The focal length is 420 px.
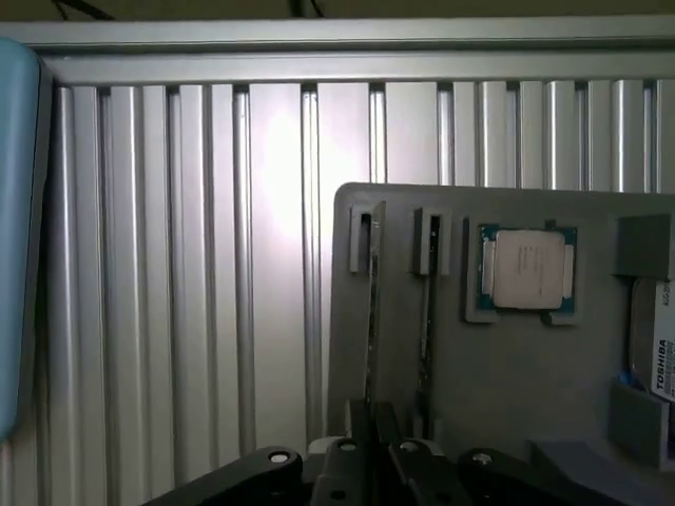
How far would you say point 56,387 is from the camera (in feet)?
0.794

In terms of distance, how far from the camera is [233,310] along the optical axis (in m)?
0.244

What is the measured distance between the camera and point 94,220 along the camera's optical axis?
242 mm

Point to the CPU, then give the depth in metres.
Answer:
(525, 270), 0.221 metres

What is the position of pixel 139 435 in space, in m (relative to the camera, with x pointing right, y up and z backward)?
(-0.117, -0.106, -0.244)

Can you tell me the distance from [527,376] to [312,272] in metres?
0.137

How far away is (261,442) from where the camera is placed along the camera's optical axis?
243 millimetres

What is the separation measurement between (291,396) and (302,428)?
0.065 feet

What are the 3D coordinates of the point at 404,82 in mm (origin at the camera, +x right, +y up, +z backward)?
(40, 103, -242)

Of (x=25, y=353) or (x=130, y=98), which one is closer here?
(x=25, y=353)

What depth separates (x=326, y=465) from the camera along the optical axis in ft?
0.323

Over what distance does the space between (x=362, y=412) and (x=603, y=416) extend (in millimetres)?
178

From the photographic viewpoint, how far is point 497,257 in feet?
0.724

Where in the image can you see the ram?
(372, 315)

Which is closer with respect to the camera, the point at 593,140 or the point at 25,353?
the point at 25,353

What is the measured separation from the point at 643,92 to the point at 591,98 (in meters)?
0.034

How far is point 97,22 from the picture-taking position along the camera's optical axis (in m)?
0.239

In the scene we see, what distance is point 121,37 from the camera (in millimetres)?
239
